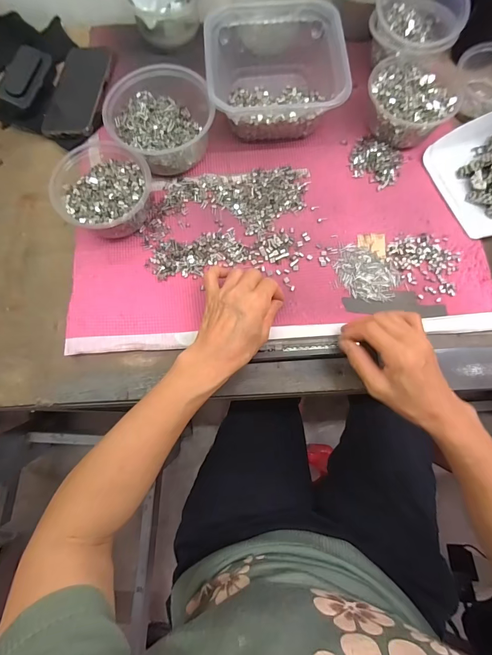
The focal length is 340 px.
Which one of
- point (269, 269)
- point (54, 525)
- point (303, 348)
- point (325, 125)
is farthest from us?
point (325, 125)

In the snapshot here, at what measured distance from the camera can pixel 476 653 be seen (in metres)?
0.619

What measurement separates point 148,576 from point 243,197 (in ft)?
2.948

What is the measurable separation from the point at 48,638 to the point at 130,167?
1.441ft

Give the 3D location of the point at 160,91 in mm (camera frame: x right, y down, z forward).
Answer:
(-116, -321, 455)

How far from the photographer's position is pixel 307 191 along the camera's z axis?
0.451 meters

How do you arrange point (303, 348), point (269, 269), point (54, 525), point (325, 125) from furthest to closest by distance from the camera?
point (325, 125), point (269, 269), point (303, 348), point (54, 525)

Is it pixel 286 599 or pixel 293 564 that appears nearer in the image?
pixel 286 599

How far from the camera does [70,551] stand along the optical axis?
10.99 inches

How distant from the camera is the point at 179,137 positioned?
45.0cm

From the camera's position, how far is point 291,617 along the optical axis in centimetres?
27.7

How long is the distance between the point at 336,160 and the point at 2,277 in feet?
1.546

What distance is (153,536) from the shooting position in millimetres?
849

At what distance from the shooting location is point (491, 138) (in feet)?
1.504

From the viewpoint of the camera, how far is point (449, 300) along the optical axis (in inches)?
16.07

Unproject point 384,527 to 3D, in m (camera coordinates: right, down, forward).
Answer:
(0.191, 0.276, 0.463)

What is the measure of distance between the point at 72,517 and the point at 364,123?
585 mm

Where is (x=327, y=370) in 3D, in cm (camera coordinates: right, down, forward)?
(9.8, 5.2, 40.4)

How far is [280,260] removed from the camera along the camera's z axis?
42.6cm

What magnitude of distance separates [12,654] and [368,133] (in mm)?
627

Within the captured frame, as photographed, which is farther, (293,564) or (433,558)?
(433,558)

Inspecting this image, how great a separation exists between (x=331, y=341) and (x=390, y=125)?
292 millimetres

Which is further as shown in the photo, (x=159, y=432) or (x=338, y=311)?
(x=338, y=311)
